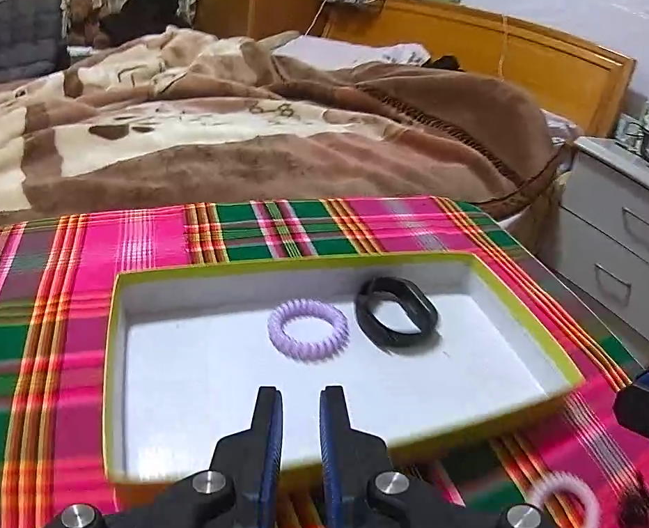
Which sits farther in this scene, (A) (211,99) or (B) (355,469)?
(A) (211,99)

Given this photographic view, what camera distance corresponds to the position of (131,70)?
108.9cm

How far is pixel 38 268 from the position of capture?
29.6 cm

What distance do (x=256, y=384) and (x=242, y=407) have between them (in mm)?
19

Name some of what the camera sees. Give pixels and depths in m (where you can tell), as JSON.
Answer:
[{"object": "black band", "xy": [397, 313]}, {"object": "lilac coil band", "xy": [308, 327]}, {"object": "white tray", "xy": [199, 359], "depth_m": 0.251}]

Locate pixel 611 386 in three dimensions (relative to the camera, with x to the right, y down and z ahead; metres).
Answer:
(0.235, 0.095, 0.280)

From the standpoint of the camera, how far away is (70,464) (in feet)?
0.568

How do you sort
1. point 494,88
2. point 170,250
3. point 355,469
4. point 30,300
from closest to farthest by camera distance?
point 355,469
point 30,300
point 170,250
point 494,88

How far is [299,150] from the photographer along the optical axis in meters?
0.736

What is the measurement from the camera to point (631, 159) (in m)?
0.788

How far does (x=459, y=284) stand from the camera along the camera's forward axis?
0.355 m

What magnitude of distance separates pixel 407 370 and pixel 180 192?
426 mm

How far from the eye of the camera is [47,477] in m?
0.163

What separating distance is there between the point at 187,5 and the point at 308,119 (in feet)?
6.115

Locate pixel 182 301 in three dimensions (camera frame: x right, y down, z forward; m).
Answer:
(-0.096, 0.025, 0.280)

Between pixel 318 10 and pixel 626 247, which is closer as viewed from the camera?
pixel 626 247

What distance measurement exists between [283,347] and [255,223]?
16.6 centimetres

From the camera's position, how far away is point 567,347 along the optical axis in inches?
12.43
